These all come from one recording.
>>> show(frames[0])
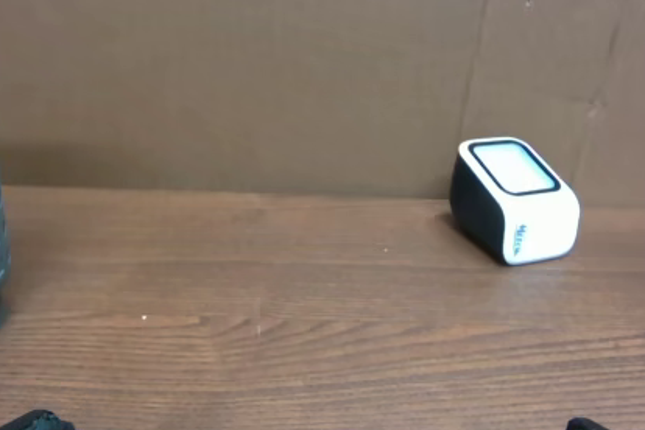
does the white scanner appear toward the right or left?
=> right
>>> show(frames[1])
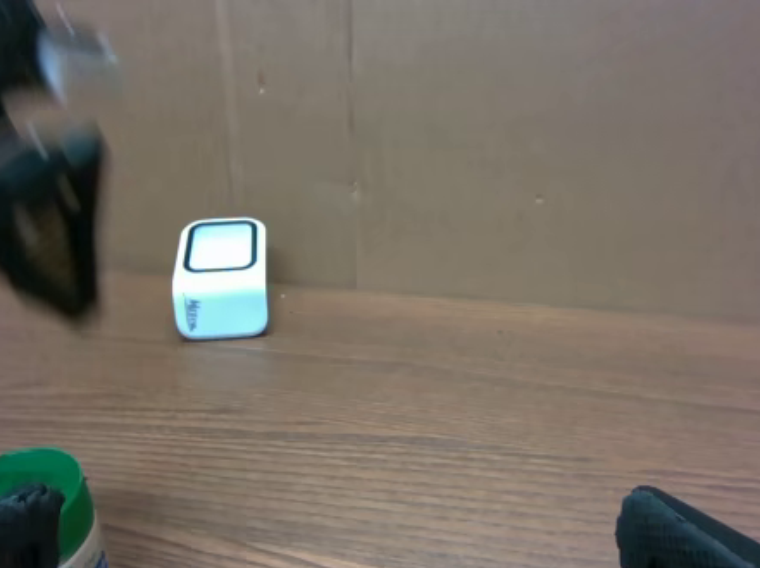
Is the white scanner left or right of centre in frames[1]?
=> left
